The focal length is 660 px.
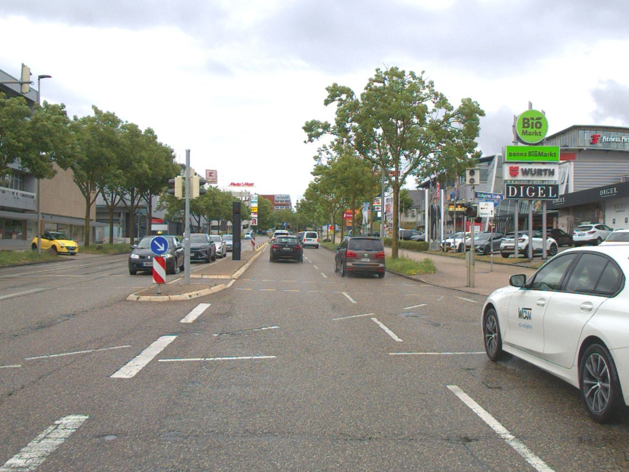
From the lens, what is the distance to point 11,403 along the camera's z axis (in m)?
5.93

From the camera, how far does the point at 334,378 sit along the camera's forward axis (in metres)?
7.08

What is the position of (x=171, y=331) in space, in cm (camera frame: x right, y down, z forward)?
(-229, 146, 1051)

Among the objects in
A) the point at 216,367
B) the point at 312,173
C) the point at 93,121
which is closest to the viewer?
the point at 216,367

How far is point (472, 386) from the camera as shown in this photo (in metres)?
6.86

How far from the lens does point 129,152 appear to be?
5251 cm

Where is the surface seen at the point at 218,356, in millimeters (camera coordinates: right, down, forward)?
(-1236, 1479, 8462)

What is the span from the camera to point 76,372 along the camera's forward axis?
7198 millimetres

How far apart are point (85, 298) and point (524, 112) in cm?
2834

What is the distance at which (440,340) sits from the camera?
32.9 feet

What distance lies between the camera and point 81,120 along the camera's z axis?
2215 inches

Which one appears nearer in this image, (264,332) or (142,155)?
(264,332)

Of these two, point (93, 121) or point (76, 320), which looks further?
point (93, 121)

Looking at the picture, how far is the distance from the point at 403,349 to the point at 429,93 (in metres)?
24.3

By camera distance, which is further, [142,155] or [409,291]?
[142,155]

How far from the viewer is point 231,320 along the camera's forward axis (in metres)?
11.9

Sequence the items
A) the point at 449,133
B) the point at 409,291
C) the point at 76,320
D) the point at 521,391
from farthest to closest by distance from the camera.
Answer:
the point at 449,133 → the point at 409,291 → the point at 76,320 → the point at 521,391

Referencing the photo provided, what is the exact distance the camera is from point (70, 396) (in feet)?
20.3

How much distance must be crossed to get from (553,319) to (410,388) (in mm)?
1581

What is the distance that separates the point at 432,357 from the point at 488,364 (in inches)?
29.7

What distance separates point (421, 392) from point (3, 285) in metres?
16.9

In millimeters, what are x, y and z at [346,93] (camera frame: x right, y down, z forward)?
(1709, -7285, 35295)

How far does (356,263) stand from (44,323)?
611 inches
